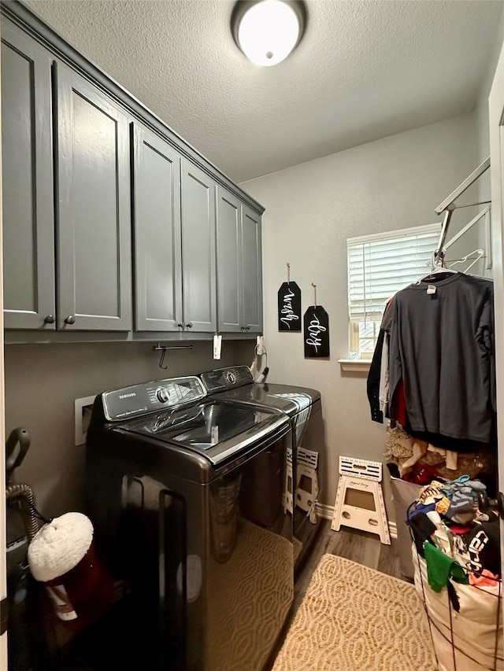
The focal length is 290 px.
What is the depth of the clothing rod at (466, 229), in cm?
142.6
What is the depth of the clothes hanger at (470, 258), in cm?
159.7
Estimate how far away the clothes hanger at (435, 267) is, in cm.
160.5
